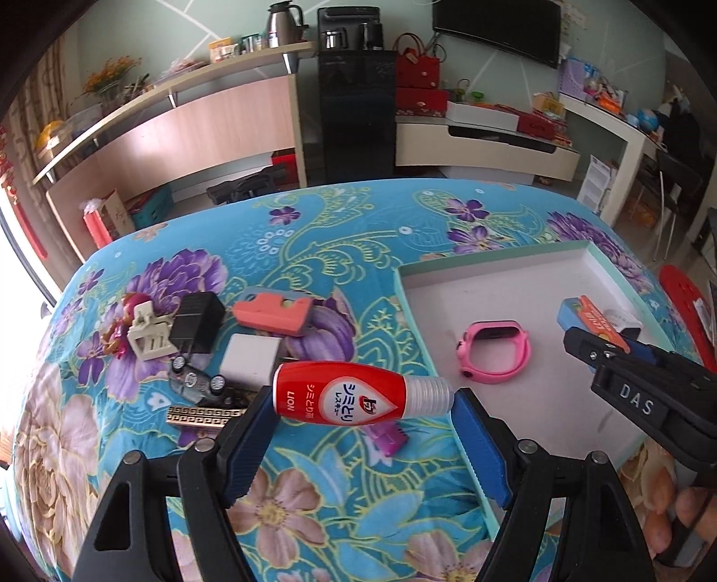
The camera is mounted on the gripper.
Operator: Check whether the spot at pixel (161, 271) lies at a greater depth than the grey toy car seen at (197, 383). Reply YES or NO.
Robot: YES.
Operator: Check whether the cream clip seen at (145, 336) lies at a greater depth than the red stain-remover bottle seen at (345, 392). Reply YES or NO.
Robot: YES.
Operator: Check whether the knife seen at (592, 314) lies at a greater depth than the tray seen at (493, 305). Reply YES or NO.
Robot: NO.
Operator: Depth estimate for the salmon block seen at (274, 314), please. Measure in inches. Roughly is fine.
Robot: 9 in.
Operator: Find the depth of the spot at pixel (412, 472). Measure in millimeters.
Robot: 157 mm.
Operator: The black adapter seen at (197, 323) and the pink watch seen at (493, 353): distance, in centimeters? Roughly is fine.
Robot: 25 cm.
